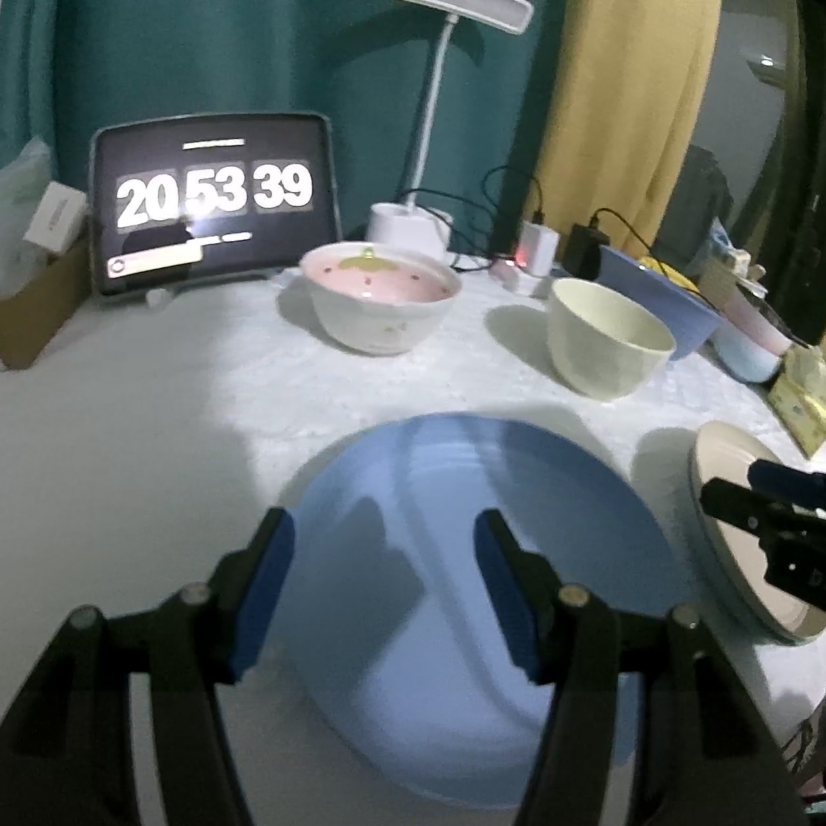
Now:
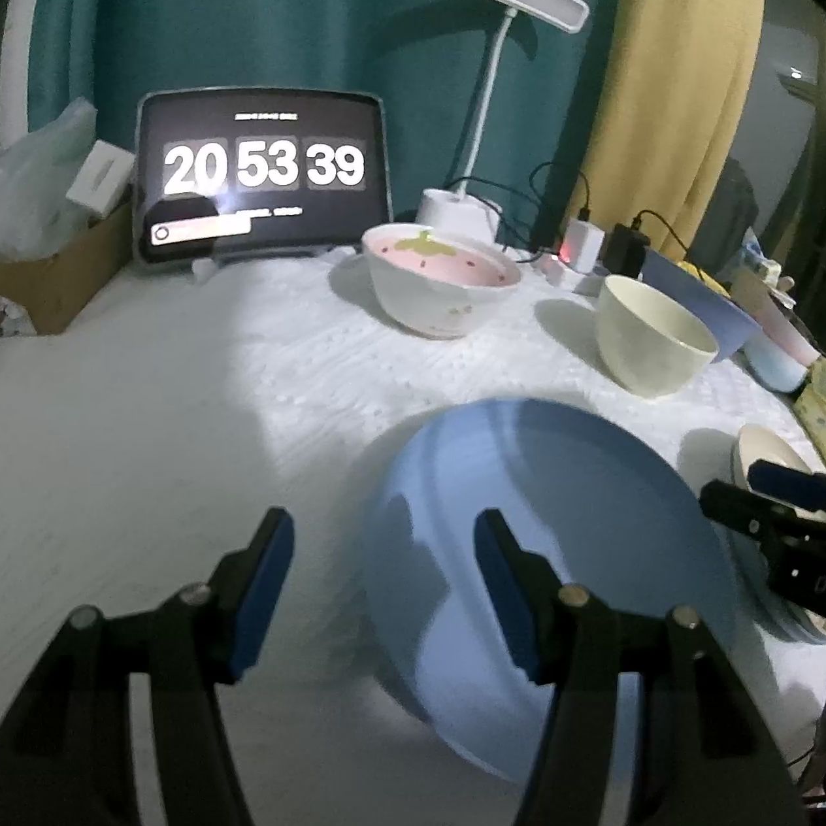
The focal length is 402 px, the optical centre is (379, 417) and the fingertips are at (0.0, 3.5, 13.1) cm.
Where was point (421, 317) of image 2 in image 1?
[359, 336]
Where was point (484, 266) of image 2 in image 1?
[428, 279]
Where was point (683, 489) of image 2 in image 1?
[630, 496]
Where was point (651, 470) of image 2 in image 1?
[593, 479]
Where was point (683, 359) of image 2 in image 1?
[634, 360]
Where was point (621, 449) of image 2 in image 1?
[561, 458]
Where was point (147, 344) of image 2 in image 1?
[104, 376]
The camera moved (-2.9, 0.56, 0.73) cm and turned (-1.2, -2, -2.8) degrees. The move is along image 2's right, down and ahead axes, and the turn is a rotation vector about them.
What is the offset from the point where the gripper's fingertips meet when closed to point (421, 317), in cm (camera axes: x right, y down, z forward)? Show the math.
Same point in image 1: (359, 336)
Lens distortion: small
Without the rotation = (359, 336) rotated by (1.2, 2, 2.8) degrees = (377, 327)
Shift in x = 377 − 421 = -44 px
Pixels from centre = 377 − 379 = -2 px
Depth = (focal length × move right − pixels from centre × move ahead) / shift = (402 × (-2.9) − (-2) × 0.73) / (-44) = (-1165.8 − (-1.46)) / (-44) = -1164.34 / (-44) = 26.5 cm
Right of the camera ≈ 2.8 cm
Down from the camera ≈ -6.8 cm
From the fingertips = (right, down, depth) − fingertips = (2.8, -6.8, 26.5) − (0.0, 3.5, 13.1) = (2.8, -10.3, 13.4) cm
If I closed now, would that point be between the fingertips? no
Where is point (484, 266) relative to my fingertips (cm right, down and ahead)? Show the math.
Same point in image 1: (428, 279)
Lens distortion: too large to triangulate
Depth by eye ≈ 30.6 cm
Right of the camera ≈ 8.6 cm
Down from the camera ≈ -12.5 cm
From the fingertips = (right, down, depth) − fingertips = (8.6, -12.5, 30.6) − (0.0, 3.5, 13.1) = (8.6, -16.0, 17.5) cm
If I closed now, would that point be between the fingertips? no
